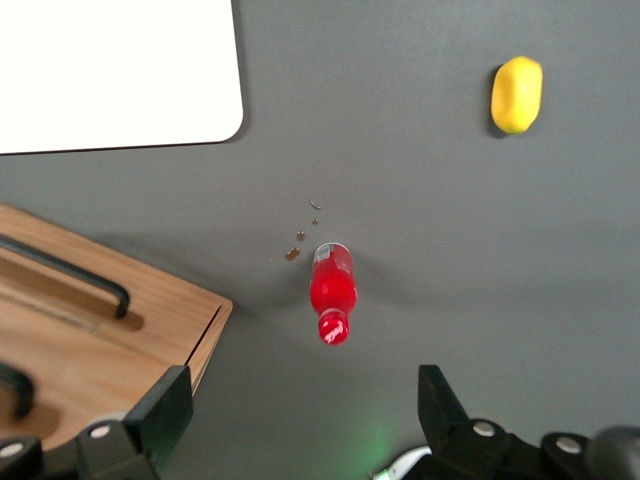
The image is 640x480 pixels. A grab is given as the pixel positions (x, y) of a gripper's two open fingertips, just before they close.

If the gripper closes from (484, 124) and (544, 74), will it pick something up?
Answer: Yes

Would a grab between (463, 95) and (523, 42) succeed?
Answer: No

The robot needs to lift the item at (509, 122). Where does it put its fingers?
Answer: [[500, 136], [524, 56]]

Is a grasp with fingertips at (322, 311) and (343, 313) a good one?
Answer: No

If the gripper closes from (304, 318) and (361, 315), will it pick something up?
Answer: Yes

